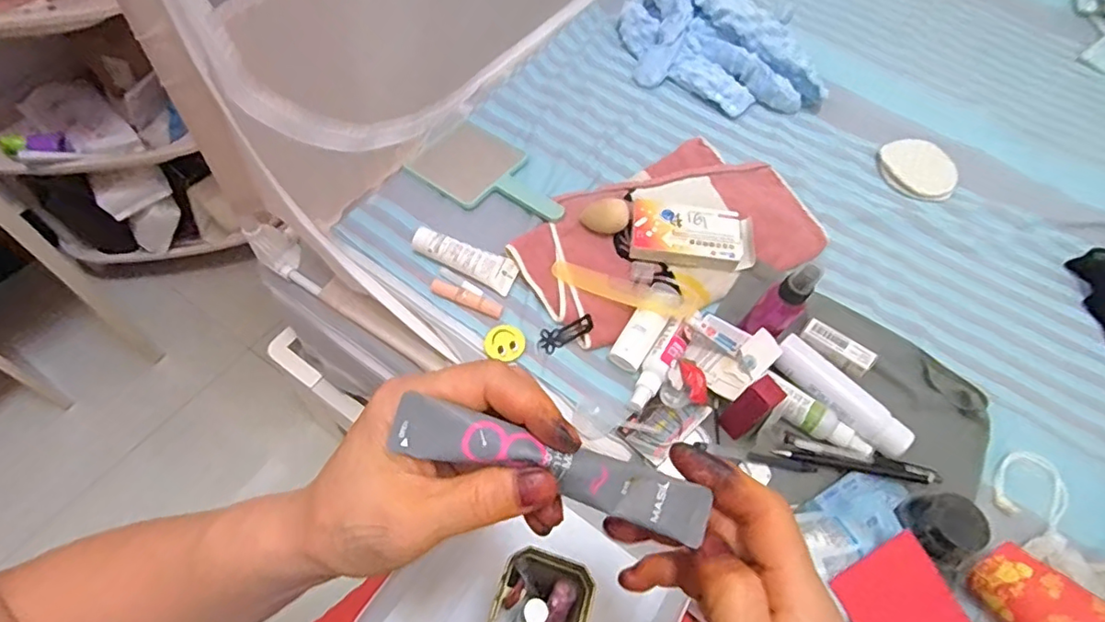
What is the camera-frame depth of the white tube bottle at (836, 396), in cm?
57.6
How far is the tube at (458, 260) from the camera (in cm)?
63.9
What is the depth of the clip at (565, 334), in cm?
60.5
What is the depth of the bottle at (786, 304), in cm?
56.9
